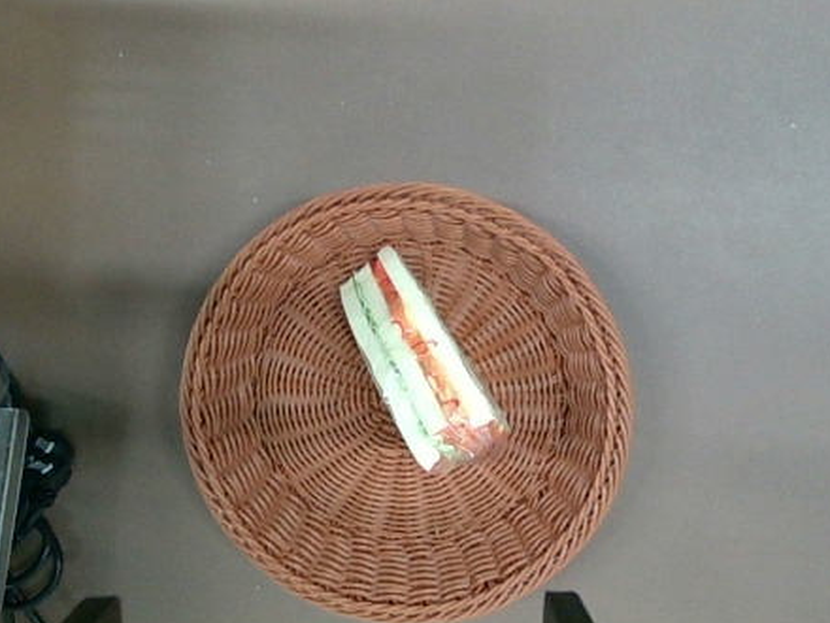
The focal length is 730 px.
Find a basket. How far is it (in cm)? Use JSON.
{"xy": [308, 476], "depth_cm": 52.8}
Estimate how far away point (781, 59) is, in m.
0.487
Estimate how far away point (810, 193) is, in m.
0.497
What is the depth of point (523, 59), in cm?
49.6
